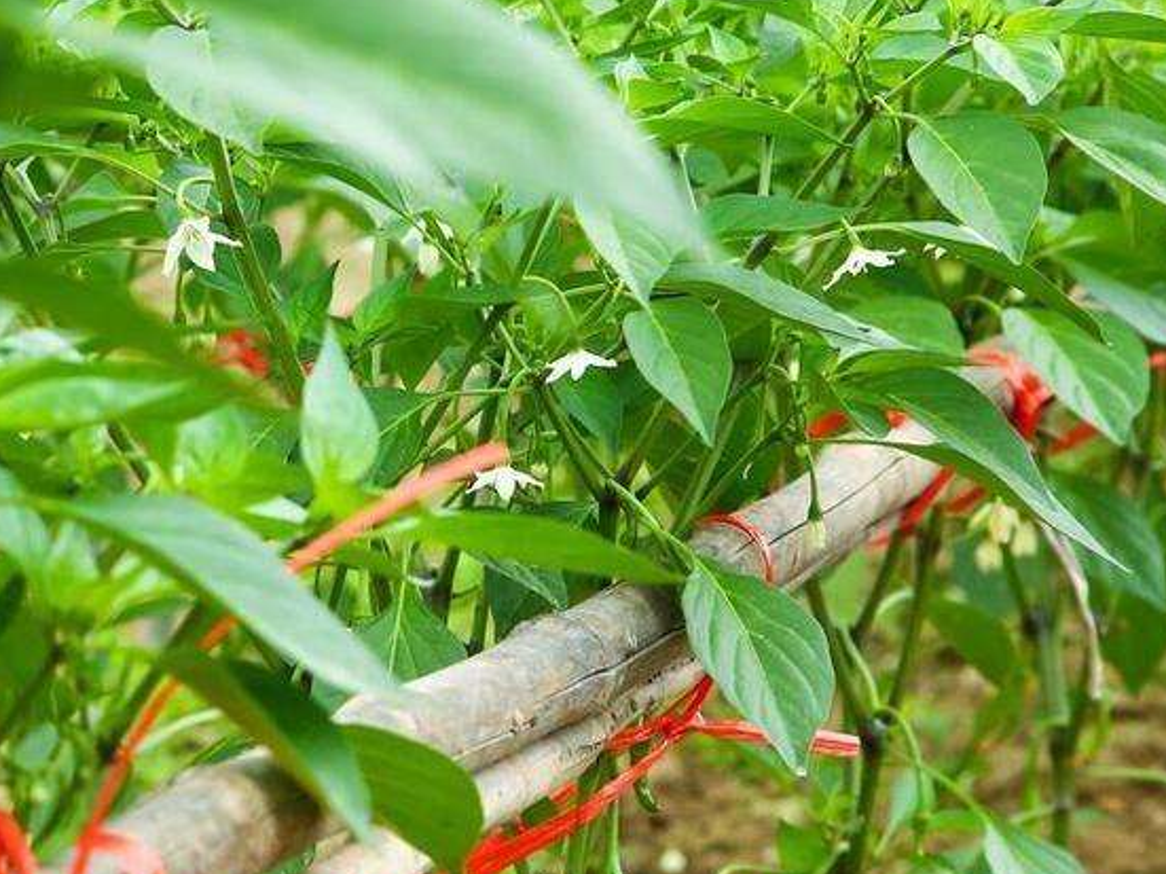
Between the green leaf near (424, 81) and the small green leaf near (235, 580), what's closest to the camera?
The green leaf.
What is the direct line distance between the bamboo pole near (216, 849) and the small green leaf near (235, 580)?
16.6 centimeters.
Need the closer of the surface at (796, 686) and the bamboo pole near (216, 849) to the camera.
The bamboo pole near (216, 849).
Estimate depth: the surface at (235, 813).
110.9 centimeters.
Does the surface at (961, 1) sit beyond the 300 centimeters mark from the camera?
Nope.
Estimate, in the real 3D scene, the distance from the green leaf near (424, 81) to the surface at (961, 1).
63.5 centimeters.
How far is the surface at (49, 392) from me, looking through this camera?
99.8 centimeters.
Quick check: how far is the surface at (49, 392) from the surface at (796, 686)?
41.0 centimeters.
